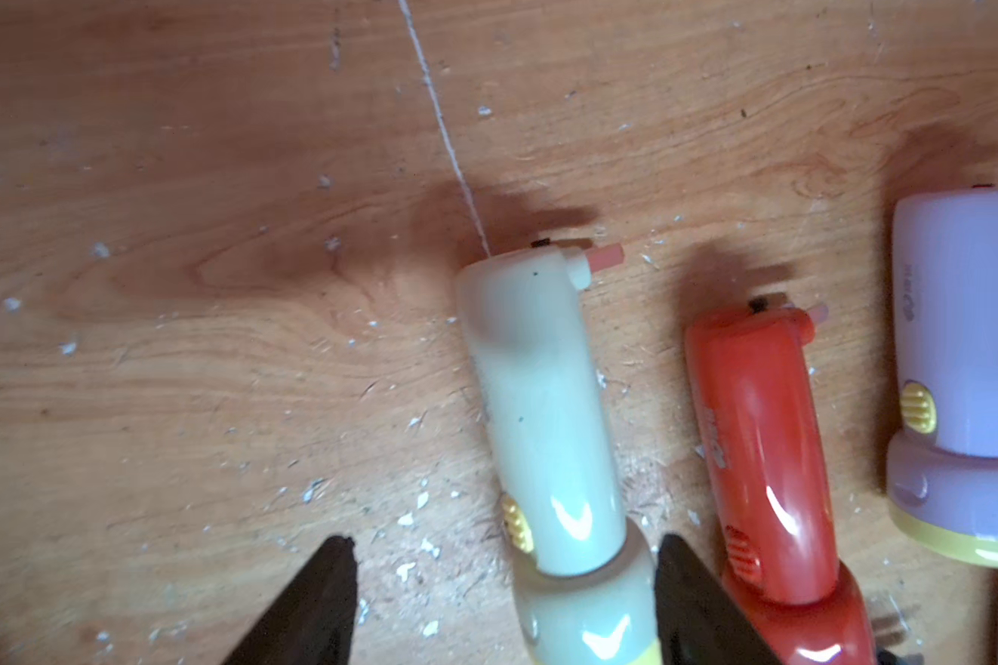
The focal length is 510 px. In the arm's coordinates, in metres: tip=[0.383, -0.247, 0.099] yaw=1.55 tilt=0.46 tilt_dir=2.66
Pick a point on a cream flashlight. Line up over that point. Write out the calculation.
Cream flashlight: pixel (543, 414)
Where the gripper would land: (450, 417)
Offset right in the image: about 0.022 m
Offset up in the image: about 0.009 m
Image right, in the arm's axes = (cos(yaw), sin(yaw)) = (cos(1.55), sin(1.55)) = (0.021, 1.000)
Image up, in the arm's axes = (-sin(yaw), cos(yaw)) = (-1.000, 0.021)
Move = offset right * image right + offset up * image up = 0.022 * (0.021, 1.000) + 0.009 * (-1.000, 0.021) = (-0.009, 0.022) m
Target = tip + move = (0.383, -0.247) + (-0.009, 0.022) = (0.374, -0.225) m
Length of the move = sqrt((-0.009)^2 + 0.022^2) = 0.024 m
Lined up before the move (within 0.02 m)? 0.024 >= 0.02, so no
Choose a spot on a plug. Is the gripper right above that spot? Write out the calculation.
Plug: pixel (602, 256)
Where the gripper would land: (450, 417)
Offset right in the image: about 0.049 m
Offset up in the image: about 0.051 m
Image right, in the arm's axes = (cos(yaw), sin(yaw)) = (cos(1.55), sin(1.55)) = (0.021, 1.000)
Image up, in the arm's axes = (-sin(yaw), cos(yaw)) = (-1.000, 0.021)
Move = offset right * image right + offset up * image up = 0.049 * (0.021, 1.000) + 0.051 * (-1.000, 0.021) = (-0.050, 0.050) m
Target = tip + move = (0.383, -0.247) + (-0.050, 0.050) = (0.333, -0.197) m
Length of the move = sqrt((-0.050)^2 + 0.050^2) = 0.071 m
Lined up (within 0.02 m)? 0.071 >= 0.02, so no
